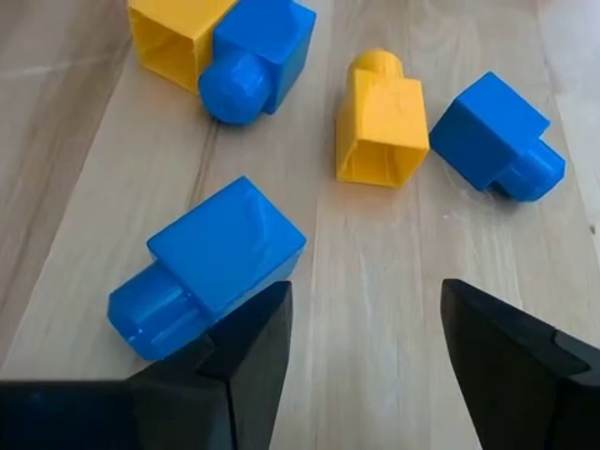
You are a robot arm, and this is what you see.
Query: how far should the hand go to the side and up or down to be in front of the yellow block near (380, 119)
Give it in centimetres. Use a full sentence.
Result: Depth aside, aligning with the yellow block near (380, 119) needs a move of 1.0cm to the right and 3.9cm up.
Query: need to line the fingers up with the blue block near (210, 270), which way, left or right? Use a full sentence.
Result: The lateral correction needed for the blue block near (210, 270) is to the left.
Query: find the forward offset of the blue block near (210, 270) from the fingertips along the gripper's axis
Give it in centimetres. Use a full sentence.
Result: The along-axis distance from the fingertips to the blue block near (210, 270) works out to 1.2cm.
Query: I'd like the distance from the camera to the yellow block near (380, 119). Give it in centimetres. Use a full sentence.
Result: The depth of the yellow block near (380, 119) is 16.1cm.
